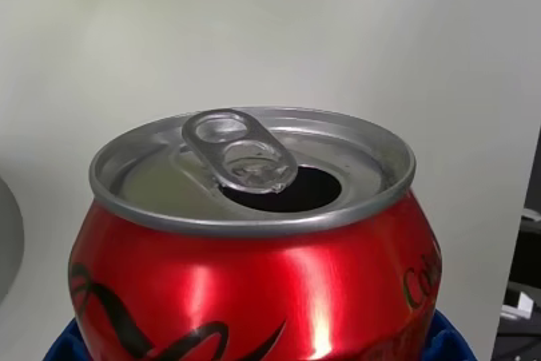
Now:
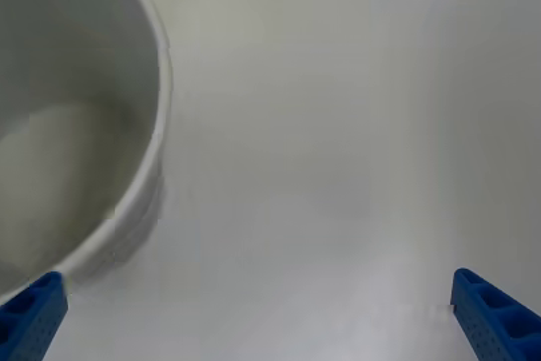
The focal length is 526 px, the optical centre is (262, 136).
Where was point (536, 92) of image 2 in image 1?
[434, 185]
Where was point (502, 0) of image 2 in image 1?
[423, 78]
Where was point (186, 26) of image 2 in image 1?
[71, 70]
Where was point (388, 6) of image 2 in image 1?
[300, 71]
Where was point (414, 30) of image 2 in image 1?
[324, 102]
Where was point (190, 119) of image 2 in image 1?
[61, 182]
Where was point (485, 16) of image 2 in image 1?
[401, 95]
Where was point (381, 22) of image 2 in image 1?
[289, 89]
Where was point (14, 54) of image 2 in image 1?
out of view
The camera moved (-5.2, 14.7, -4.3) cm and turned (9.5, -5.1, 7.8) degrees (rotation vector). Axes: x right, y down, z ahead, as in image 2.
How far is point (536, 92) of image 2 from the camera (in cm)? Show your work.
Same point in image 1: (434, 185)
Lens distortion: small
Corrected for the turn = (434, 185) rotated by (-9.5, 5.1, -7.8) degrees = (505, 249)
Parallax in y = 249 − 92 = 157 px
Pixels from centre = 249 − 136 = 113 px
Depth = (focal length × move down − pixels from centre × move ahead) / parallax = (526 × 14.7 − 113 × (-4.3)) / 157 = (7732.2 − (-485.9)) / 157 = 8218.1 / 157 = 52.3 cm
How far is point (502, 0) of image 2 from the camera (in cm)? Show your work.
Same point in image 1: (423, 78)
Lens distortion: small
Corrected for the turn = (423, 78) rotated by (-9.5, 5.1, -7.8) degrees = (470, 140)
Parallax in y = 140 − 0 = 140 px
Pixels from centre = 140 − 136 = 4 px
Depth = (focal length × move down − pixels from centre × move ahead) / parallax = (526 × 14.7 − 4 × (-4.3)) / 140 = (7732.2 − (-17.2)) / 140 = 7749.4 / 140 = 55.4 cm
